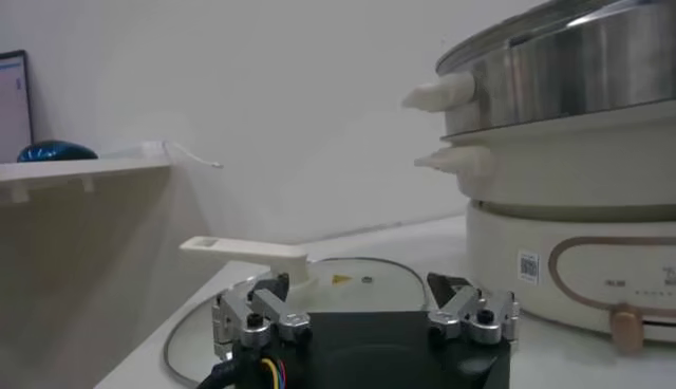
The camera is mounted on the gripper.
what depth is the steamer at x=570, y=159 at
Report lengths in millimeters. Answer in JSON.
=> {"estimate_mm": 232}
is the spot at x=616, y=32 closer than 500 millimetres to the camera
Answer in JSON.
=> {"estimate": true}
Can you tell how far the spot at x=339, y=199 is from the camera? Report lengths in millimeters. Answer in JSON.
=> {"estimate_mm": 696}
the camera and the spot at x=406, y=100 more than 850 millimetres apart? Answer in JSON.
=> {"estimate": false}
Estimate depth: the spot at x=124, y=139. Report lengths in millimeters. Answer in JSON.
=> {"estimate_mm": 708}
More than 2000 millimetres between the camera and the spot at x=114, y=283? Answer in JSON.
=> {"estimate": false}
